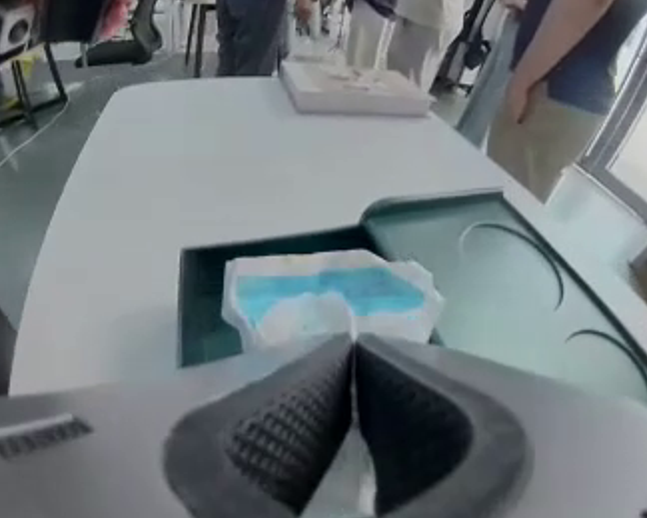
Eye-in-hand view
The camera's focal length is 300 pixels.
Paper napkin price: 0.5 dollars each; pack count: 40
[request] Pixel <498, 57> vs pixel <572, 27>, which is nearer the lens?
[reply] pixel <572, 27>
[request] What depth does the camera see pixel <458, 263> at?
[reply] 18.3 cm
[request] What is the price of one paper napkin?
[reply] 0.5 dollars
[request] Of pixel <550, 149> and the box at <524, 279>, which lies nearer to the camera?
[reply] the box at <524, 279>
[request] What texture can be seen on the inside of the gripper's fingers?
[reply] A raised, grid-like texture
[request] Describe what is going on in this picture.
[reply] A gripper with two dark, textured fingers is close to a white and blue item in an open dark green tray or box. A flat white box sits at the far end of the table. Several people are standing in the background with their heads out of view.
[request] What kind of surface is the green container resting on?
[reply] It is resting on a smooth white tabletop with rounded corners.
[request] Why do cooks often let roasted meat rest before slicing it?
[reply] Resting helps the meat hold on to its juices, so less runs out when it is cut.
